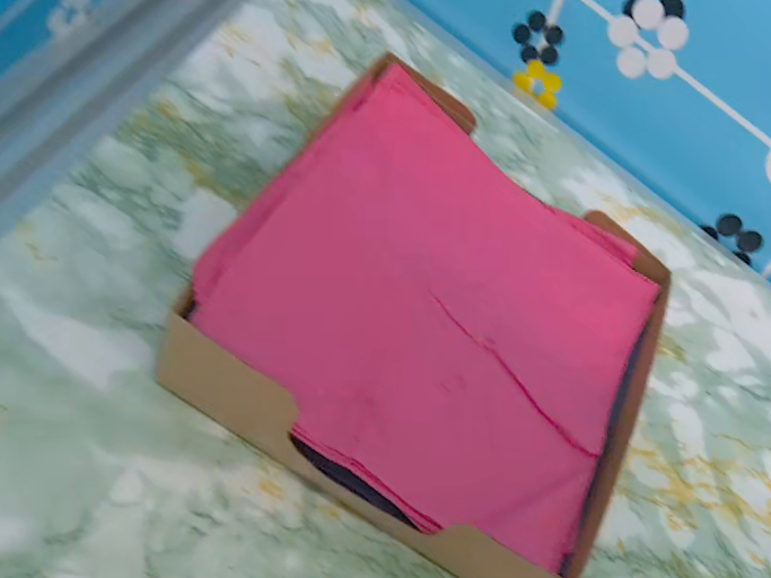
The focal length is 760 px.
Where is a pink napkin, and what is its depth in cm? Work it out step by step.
Location: (443, 314)
Endpoints: (267, 190), (602, 447)
Apparent span = sqrt((602 - 267)**2 + (447 - 190)**2) = 422 px
Physical span ~ 20.5 cm
Depth = focal length * physical span / apparent span = 760 * 20.5 / 422 = 36.9 cm
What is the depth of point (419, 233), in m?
0.40
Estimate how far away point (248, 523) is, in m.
0.34
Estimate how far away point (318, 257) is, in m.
0.36
